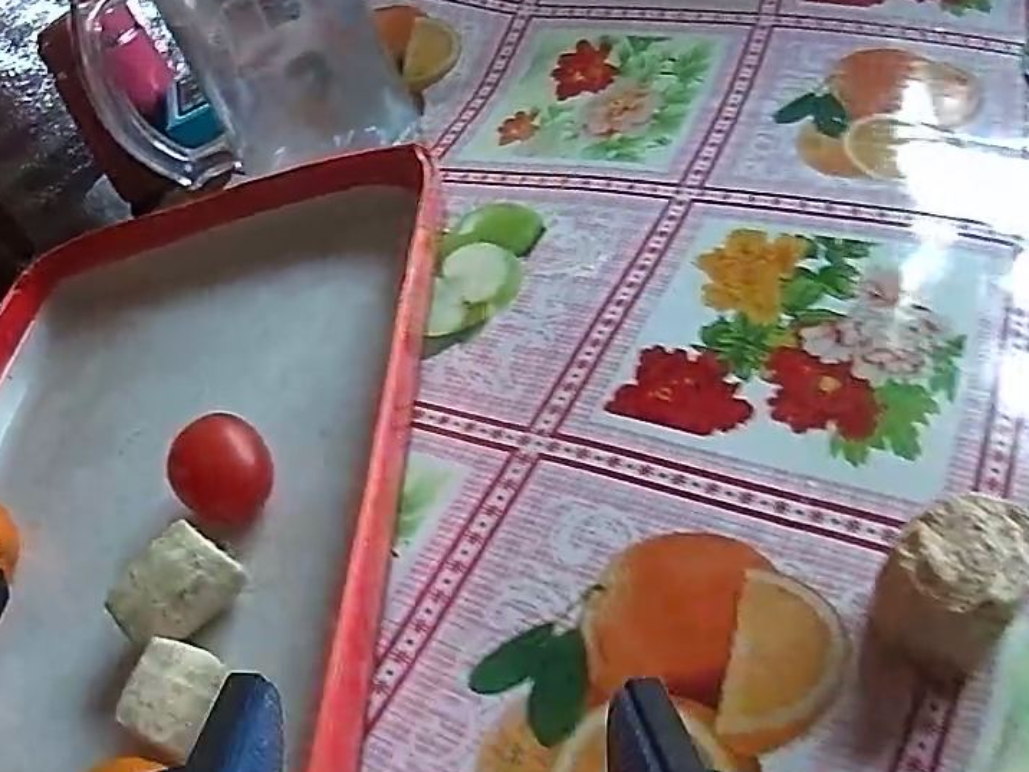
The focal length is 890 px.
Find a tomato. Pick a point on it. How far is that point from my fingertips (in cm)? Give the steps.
Where the fingertips would meet: at (445, 713), depth ≈ 12.9 cm
Tomato: at (219, 462), depth ≈ 25.0 cm
Forward = object depth - fingertip depth = 25.0 - 12.9 = 12.1 cm
Right of the fingertips ≈ -6.4 cm
Down from the fingertips ≈ -3.9 cm
Total distance = sqrt(forward^2 + right^2 + down^2) = sqrt(12.1^2 + (-6.4)^2 + (-3.9)^2) = 14.2 cm
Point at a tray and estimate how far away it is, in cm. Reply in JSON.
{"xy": [275, 301], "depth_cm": 33.4}
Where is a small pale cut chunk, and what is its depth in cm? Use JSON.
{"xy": [171, 689], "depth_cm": 20.6}
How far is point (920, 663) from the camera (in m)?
0.168
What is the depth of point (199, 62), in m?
0.326
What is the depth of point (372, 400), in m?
0.281
